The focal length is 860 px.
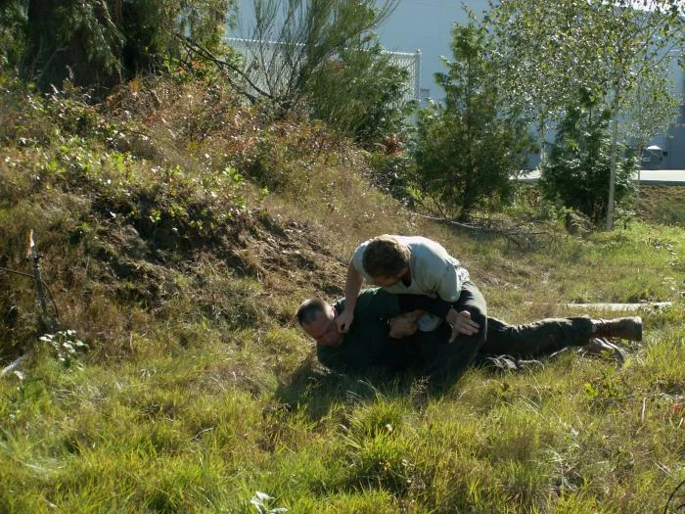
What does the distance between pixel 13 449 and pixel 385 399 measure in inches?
80.8

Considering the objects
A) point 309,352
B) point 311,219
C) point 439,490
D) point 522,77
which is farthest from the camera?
point 522,77

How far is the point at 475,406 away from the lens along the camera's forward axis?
17.5 ft

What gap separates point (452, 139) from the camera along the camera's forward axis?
1474 cm

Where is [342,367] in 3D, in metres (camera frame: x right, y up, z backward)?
(0.00, -0.76, -5.91)

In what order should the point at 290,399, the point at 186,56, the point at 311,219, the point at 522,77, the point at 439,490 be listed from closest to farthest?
the point at 439,490 → the point at 290,399 → the point at 311,219 → the point at 186,56 → the point at 522,77

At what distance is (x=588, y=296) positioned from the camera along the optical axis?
9.49 m

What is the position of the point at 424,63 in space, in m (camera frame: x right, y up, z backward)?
(4.05, 9.60, -42.75)

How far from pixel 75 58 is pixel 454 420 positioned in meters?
7.90

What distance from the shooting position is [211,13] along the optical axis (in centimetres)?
1282

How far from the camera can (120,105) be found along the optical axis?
1038cm

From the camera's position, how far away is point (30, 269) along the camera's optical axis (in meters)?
6.12

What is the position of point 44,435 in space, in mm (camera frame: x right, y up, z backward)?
(-1515, -906, -4387)

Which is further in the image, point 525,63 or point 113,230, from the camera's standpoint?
point 525,63

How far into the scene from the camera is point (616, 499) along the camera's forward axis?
4078 mm

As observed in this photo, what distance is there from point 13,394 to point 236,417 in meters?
1.24

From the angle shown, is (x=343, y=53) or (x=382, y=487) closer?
(x=382, y=487)

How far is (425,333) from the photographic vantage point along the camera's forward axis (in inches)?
235

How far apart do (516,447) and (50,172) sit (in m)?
4.44

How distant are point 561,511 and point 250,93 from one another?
1182 centimetres

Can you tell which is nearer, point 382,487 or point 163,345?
point 382,487

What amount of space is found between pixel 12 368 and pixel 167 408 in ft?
3.54

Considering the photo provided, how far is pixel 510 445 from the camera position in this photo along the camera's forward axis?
445cm
